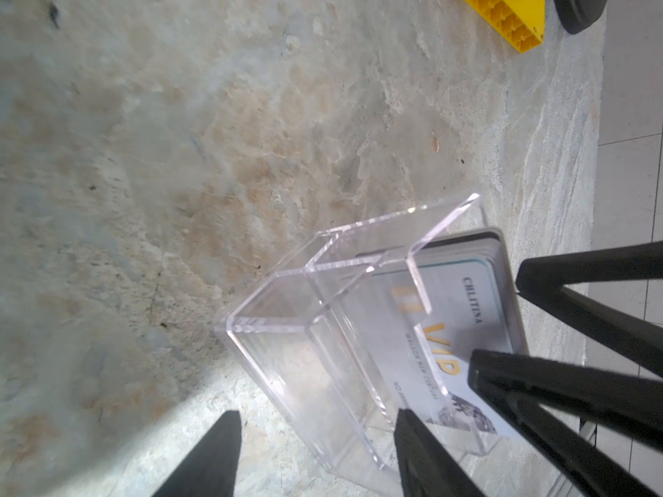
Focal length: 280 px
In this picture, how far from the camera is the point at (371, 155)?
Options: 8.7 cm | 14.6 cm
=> 14.6 cm
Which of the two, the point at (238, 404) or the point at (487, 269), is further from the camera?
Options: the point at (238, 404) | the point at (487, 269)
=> the point at (238, 404)
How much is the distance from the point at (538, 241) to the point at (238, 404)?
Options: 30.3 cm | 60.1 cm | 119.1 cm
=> 30.3 cm
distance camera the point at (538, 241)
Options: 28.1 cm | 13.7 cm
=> 28.1 cm
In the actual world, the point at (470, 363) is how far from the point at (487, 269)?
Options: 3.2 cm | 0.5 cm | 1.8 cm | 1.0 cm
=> 3.2 cm
